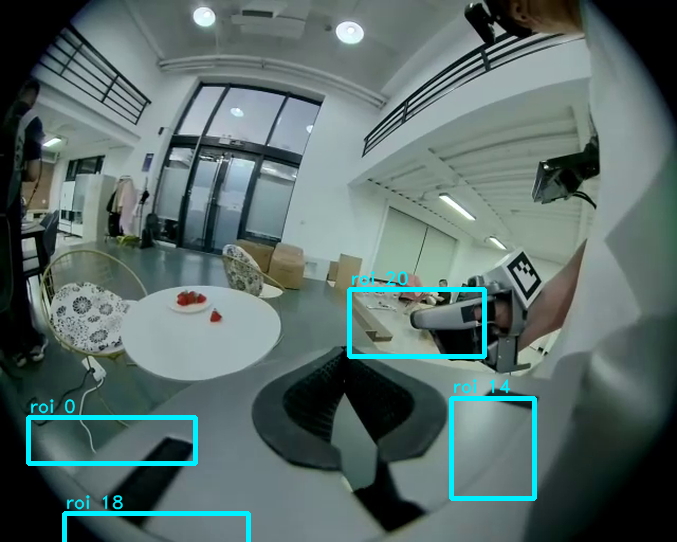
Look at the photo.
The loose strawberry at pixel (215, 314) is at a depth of 0.40 m.
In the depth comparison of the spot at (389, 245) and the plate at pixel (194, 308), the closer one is the plate at pixel (194, 308).
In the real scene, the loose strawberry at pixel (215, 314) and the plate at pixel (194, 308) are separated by 0.09 m, point to point.
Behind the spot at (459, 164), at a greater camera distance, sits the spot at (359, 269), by 2.28 m.
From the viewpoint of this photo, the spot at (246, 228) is 3.38 m away.
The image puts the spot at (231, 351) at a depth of 0.32 m.
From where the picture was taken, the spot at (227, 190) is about 3.03 m away.
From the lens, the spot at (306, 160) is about 3.15 m away.
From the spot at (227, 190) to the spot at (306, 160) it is 1.96 m.
